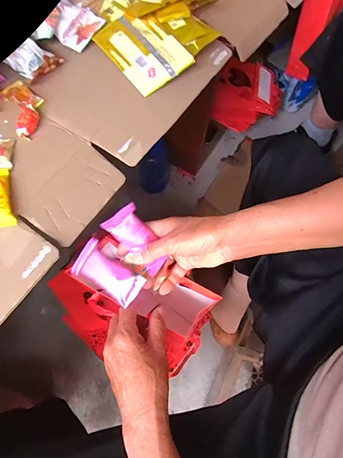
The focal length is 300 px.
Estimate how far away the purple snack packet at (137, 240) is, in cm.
37.0
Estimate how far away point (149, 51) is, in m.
0.482
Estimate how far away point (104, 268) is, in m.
0.369
